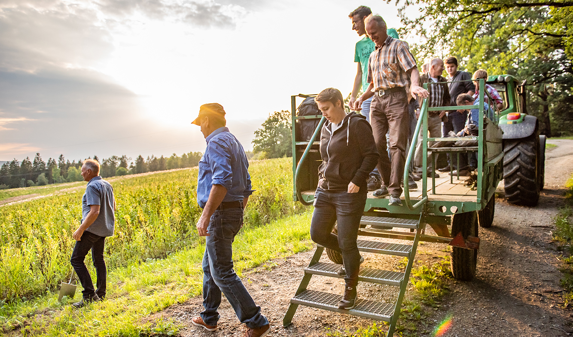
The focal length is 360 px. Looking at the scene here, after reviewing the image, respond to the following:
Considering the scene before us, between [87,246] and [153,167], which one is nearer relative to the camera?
[87,246]

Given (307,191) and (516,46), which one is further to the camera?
(516,46)

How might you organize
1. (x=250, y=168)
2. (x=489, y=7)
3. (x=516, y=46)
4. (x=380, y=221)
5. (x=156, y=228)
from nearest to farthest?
1. (x=380, y=221)
2. (x=156, y=228)
3. (x=489, y=7)
4. (x=516, y=46)
5. (x=250, y=168)

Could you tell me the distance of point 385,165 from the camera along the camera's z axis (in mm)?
3852

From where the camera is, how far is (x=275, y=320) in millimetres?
3578

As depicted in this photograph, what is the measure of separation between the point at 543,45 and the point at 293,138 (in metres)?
16.2

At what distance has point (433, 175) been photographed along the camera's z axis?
149 inches

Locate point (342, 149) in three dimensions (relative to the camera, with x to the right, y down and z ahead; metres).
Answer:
(0.45, -0.15, 2.85)

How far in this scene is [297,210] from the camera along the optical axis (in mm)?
9766

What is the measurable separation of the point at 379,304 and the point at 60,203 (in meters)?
10.3

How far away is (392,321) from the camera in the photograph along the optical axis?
2.91 metres

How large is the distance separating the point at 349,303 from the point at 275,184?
7.63 metres

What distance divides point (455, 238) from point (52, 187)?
18.5m

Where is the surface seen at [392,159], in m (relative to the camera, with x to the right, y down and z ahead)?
(1.12, -0.10, 3.79)

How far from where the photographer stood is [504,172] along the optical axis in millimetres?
7035

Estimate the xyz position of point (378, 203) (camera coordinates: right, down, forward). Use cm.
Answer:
(98, 37, 381)

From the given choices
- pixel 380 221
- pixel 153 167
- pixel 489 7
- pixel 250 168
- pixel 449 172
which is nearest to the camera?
pixel 380 221

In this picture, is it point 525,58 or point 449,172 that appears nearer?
point 449,172

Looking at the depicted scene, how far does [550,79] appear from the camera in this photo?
29.2 m

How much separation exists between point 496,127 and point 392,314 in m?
3.60

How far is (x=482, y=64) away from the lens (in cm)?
1538

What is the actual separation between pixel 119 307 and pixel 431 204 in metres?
3.59

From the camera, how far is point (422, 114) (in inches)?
139
